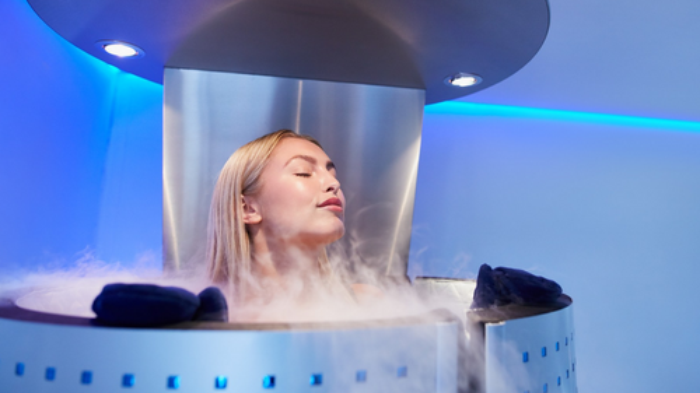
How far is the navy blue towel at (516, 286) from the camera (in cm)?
70.1
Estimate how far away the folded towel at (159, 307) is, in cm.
47.9
